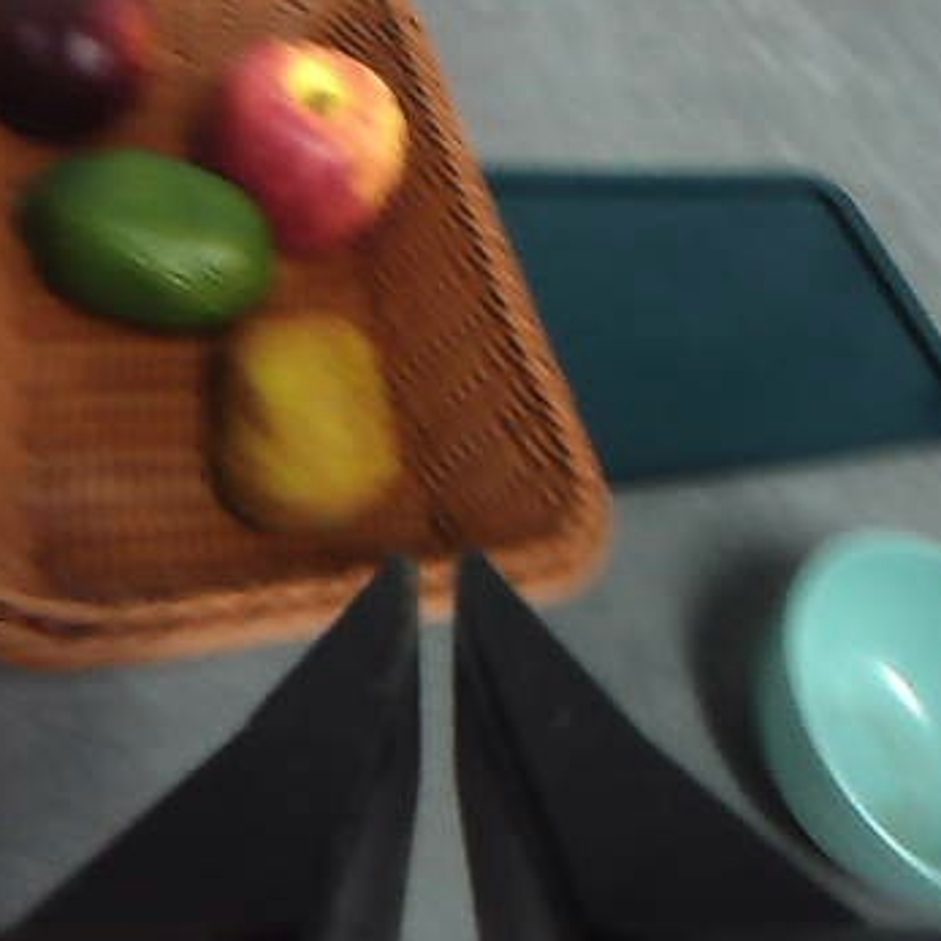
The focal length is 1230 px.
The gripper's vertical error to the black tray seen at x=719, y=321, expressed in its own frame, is 5.1 in down.
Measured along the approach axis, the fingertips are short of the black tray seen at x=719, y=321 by 15.7 in.
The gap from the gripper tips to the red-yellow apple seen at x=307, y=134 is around 12.2 in.
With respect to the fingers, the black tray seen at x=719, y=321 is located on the right.
